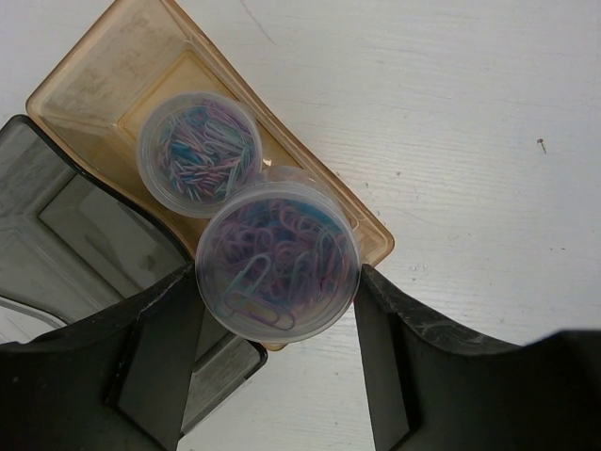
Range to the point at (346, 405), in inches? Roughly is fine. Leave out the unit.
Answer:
10
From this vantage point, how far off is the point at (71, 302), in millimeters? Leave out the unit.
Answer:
239
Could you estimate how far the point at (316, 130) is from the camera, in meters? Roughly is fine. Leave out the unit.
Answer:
0.22
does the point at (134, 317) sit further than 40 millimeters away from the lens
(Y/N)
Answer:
Y
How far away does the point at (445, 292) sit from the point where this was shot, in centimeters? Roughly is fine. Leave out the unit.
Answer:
24
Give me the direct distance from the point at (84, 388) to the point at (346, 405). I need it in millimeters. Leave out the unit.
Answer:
222
